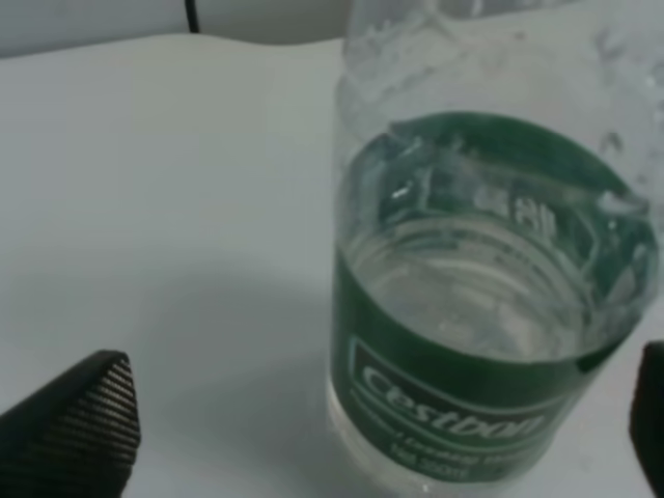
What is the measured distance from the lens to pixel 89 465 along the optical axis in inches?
4.47

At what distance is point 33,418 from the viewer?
10.2 centimetres
